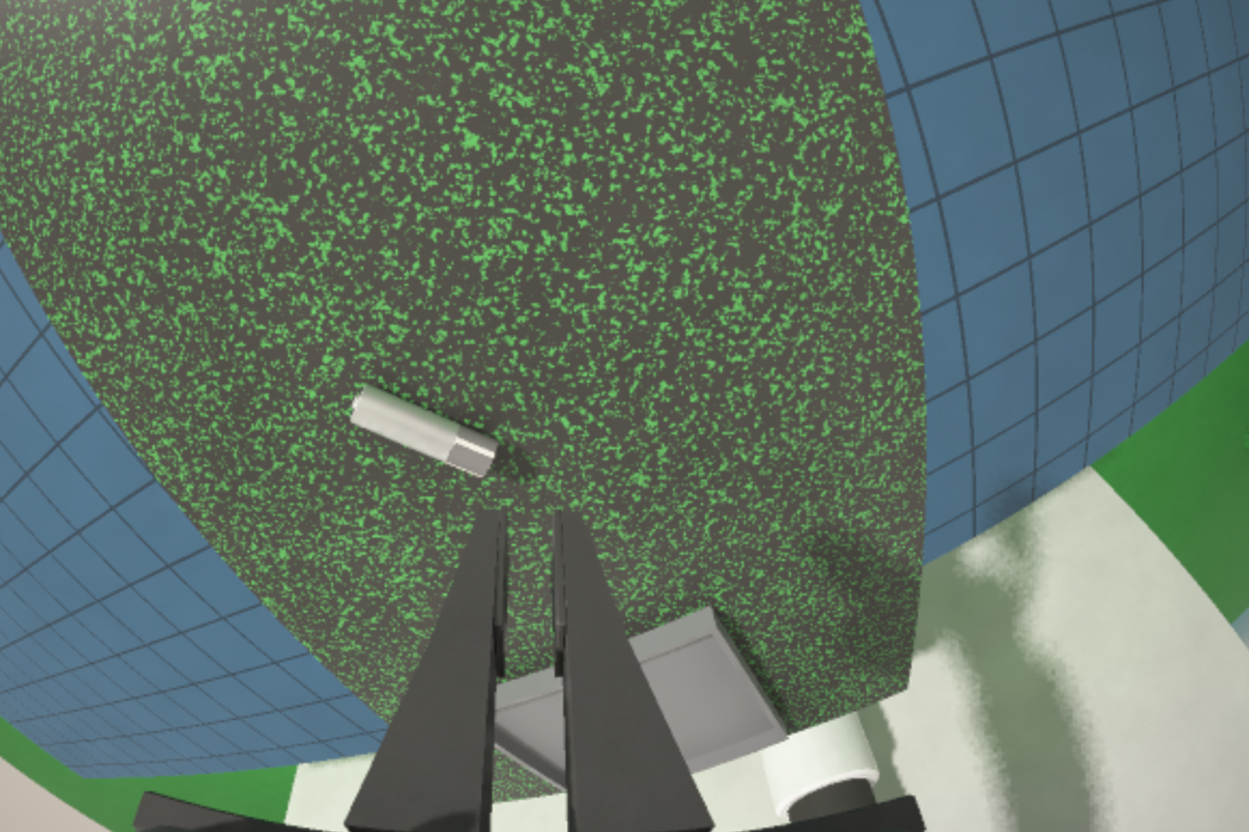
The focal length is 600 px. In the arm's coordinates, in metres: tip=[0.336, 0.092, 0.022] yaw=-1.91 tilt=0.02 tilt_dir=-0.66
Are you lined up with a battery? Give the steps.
Battery: pixel (424, 431)
Going straight down, the gripper lands at: (530, 319)
Offset right in the picture ≈ -0.035 m
Offset up in the picture ≈ -0.034 m
Picture right, in the arm's axes = (cos(yaw), sin(yaw)) = (cos(-1.91), sin(-1.91)) = (-0.333, -0.943)
Picture up, in the arm's axes = (-sin(yaw), cos(yaw)) = (0.943, -0.333)
Move = offset right × picture right + offset up × picture up = -0.035 × (-0.333, -0.943) + (-0.034) × (0.943, -0.333) = (-0.020, 0.044) m
New position = tip + move = (0.336, 0.092) + (-0.020, 0.044) = (0.316, 0.136) m
Length of the move = √((-0.020)² + 0.044²) = 0.048 m
Lined up (within 0.02 m)? 0.048 ≥ 0.02, so no
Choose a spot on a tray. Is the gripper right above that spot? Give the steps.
Tray: pixel (680, 686)
Going straight down, the gripper lands at: (530, 319)
Offset right in the picture ≈ 0.082 m
Offset up in the picture ≈ -0.206 m
Picture right, in the arm's axes = (cos(yaw), sin(yaw)) = (cos(-1.91), sin(-1.91)) = (-0.333, -0.943)
Picture up, in the arm's axes = (-sin(yaw), cos(yaw)) = (0.943, -0.333)
Move = offset right × picture right + offset up × picture up = 0.082 × (-0.333, -0.943) + (-0.206) × (0.943, -0.333) = (-0.222, -0.009) m
New position = tip + move = (0.336, 0.092) + (-0.222, -0.009) = (0.114, 0.083) m
Length of the move = √((-0.222)² + (-0.009)²) = 0.222 m
Lined up (within 0.02 m)? 0.222 ≥ 0.02, so no
